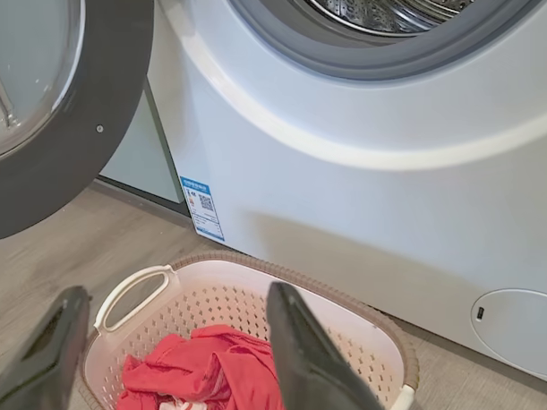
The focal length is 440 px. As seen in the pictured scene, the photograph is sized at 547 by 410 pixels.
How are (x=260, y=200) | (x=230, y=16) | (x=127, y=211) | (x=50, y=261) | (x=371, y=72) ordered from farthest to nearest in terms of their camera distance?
(x=127, y=211), (x=50, y=261), (x=260, y=200), (x=230, y=16), (x=371, y=72)

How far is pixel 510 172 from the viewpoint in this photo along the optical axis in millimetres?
384

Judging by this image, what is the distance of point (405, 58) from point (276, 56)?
0.13m

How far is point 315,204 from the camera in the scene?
0.54m

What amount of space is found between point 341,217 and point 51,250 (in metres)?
0.59

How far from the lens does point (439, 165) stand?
0.42 metres

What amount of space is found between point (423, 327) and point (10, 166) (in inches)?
19.63

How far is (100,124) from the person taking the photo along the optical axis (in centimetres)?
47.4

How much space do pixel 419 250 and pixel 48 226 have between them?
732mm

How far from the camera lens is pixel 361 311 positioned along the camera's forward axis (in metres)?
0.43

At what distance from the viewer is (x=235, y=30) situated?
47.7 cm

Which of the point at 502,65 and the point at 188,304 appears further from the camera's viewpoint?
the point at 188,304

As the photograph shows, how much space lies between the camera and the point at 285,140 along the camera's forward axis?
0.51m

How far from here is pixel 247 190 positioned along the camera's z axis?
59.9 centimetres

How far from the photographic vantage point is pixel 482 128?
0.40m

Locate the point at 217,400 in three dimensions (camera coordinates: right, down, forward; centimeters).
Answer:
(-5.2, 18.7, 41.0)

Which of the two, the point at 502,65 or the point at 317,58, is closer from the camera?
the point at 502,65

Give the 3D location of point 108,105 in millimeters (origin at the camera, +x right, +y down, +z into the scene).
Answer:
(-183, -113, 472)

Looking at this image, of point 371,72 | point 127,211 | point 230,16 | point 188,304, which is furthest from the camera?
point 127,211

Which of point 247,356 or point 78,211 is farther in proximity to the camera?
point 78,211

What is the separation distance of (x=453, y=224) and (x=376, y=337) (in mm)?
125

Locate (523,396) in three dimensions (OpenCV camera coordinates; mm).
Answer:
(257, 201, 510)

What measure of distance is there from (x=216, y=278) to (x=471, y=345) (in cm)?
28.6
